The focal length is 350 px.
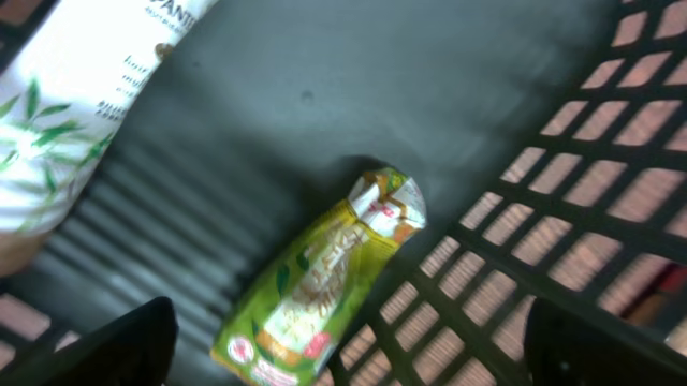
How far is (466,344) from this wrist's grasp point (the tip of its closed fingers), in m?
0.088

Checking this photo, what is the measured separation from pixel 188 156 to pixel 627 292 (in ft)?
0.684

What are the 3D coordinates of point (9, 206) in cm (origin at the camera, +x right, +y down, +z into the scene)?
(-13.8, 0.5, 14.2)

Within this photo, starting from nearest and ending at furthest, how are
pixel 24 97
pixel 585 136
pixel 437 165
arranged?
pixel 24 97 < pixel 585 136 < pixel 437 165

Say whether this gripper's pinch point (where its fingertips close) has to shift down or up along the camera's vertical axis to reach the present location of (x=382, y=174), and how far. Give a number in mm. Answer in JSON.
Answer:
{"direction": "up", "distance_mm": 44}

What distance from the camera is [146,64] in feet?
0.465

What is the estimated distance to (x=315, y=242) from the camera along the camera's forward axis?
0.179 meters

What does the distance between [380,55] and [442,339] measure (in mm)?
158

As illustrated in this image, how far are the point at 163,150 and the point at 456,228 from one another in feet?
0.573

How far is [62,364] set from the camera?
61 millimetres

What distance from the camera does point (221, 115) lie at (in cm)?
19.5

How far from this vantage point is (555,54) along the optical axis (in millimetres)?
217

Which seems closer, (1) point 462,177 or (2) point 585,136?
(2) point 585,136

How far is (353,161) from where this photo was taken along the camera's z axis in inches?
8.33

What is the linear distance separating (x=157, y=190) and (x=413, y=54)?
168mm

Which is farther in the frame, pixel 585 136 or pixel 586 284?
pixel 585 136

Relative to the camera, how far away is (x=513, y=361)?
0.444 feet

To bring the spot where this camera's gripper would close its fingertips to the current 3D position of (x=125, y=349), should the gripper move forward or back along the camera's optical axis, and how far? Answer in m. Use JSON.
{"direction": "back", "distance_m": 0.021}

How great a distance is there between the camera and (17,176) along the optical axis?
13.8 centimetres

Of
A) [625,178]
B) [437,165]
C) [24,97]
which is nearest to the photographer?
[24,97]

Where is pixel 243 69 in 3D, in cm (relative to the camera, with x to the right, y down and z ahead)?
(-5.6, -6.9, 19.2)

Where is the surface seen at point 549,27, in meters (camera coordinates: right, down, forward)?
(0.127, -0.104, 0.215)

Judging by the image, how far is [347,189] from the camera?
21.3cm

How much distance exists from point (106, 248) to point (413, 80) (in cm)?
20.3

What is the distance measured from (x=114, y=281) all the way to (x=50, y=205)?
0.066 meters

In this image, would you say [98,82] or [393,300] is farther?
[393,300]

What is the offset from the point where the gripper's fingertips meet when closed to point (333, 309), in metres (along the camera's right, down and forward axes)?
(-0.005, 0.026, 0.084)
